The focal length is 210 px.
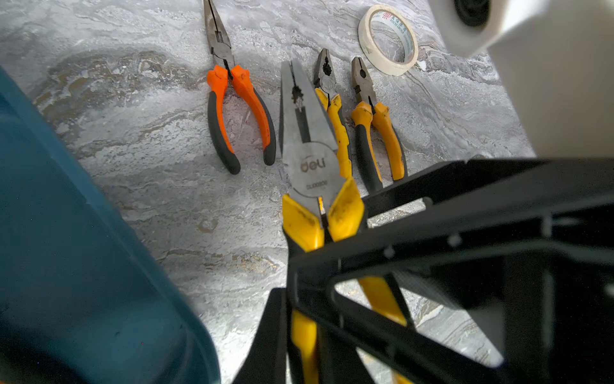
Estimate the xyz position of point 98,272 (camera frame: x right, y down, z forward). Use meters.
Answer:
(-0.137, 0.058, 0.144)

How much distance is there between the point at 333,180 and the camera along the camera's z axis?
0.096 metres

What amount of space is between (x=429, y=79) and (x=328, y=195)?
0.343m

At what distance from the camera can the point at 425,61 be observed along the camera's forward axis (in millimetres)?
342

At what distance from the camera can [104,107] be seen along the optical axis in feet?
0.546

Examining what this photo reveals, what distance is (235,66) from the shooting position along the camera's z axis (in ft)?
0.708

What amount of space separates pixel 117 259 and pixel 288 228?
0.140 metres

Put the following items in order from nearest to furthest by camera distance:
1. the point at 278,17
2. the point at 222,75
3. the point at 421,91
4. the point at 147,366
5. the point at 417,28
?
the point at 147,366 < the point at 222,75 < the point at 278,17 < the point at 421,91 < the point at 417,28

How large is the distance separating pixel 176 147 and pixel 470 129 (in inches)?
16.44

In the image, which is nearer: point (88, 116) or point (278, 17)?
point (88, 116)

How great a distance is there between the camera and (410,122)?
0.297 meters

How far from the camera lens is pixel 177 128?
7.22 inches

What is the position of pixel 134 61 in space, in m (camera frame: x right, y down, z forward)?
(-0.143, -0.095, 0.181)

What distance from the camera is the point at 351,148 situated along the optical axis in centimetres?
24.9

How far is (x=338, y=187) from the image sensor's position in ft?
0.312

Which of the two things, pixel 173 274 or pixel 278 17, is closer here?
pixel 173 274

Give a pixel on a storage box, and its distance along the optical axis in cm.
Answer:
(83, 249), 14.4 cm

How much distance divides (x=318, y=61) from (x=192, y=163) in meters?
0.174
